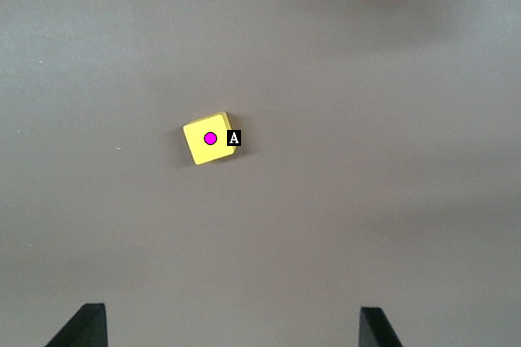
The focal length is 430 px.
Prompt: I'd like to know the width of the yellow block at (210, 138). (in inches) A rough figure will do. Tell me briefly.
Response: The width of the yellow block at (210, 138) is 2 in.

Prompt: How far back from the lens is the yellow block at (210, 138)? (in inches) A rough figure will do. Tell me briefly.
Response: The camera sees the yellow block at (210, 138) at a depth of 20 in.

